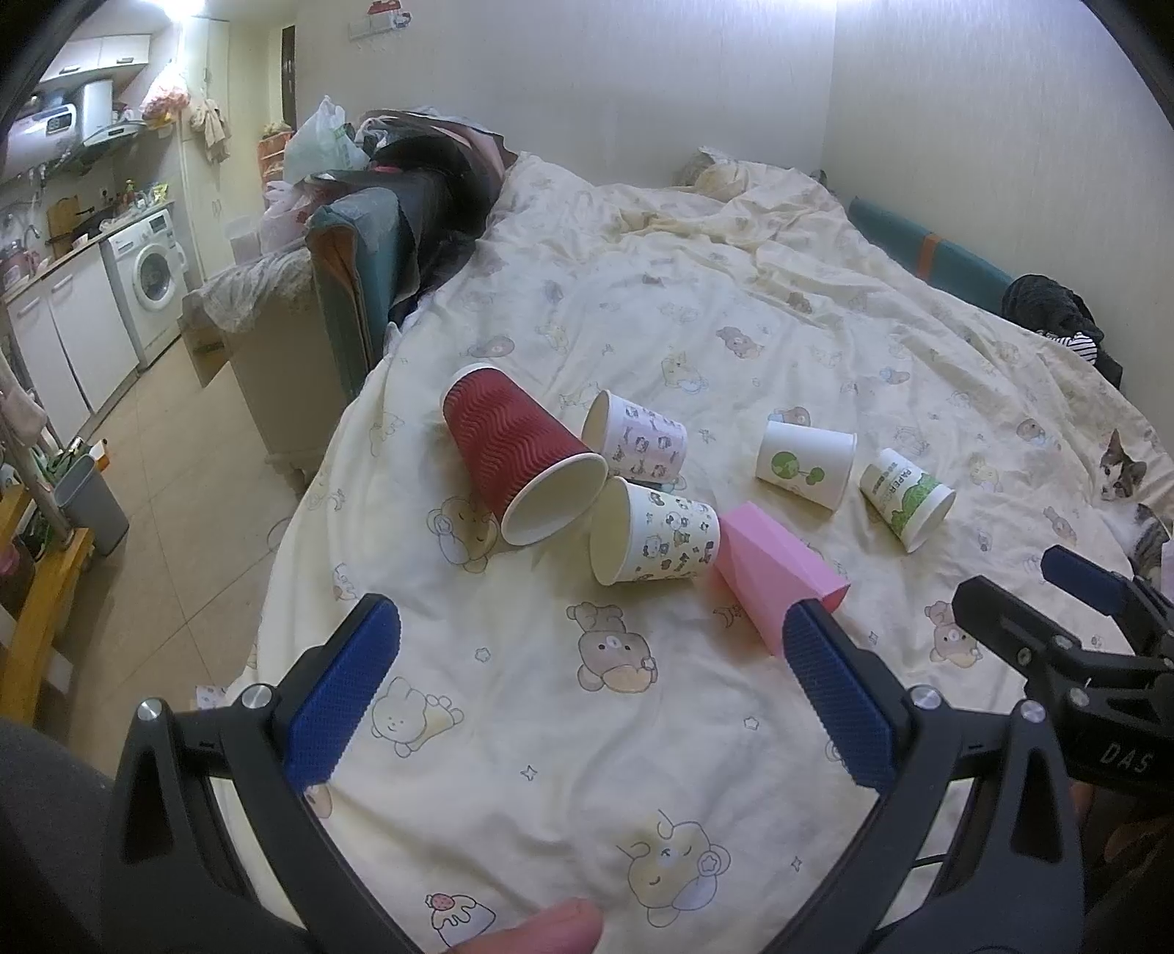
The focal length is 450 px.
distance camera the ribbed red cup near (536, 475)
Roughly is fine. approximately 28 cm
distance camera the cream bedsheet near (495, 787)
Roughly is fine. approximately 18 cm
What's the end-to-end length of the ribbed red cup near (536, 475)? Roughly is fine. approximately 14 cm
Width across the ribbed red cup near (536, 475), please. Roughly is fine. approximately 7 cm
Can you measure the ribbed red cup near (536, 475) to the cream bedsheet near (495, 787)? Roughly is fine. approximately 18 cm
